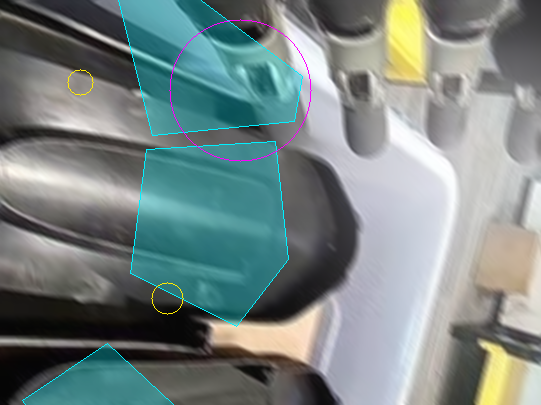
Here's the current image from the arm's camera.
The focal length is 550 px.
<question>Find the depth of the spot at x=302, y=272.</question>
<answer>~17.0 inches</answer>
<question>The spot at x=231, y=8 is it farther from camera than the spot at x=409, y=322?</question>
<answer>no</answer>
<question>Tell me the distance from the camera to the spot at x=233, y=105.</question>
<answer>~14.0 inches</answer>
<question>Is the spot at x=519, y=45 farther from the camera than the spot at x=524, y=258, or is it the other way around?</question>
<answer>the spot at x=524, y=258</answer>
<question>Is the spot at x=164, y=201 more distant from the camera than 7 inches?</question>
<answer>yes</answer>
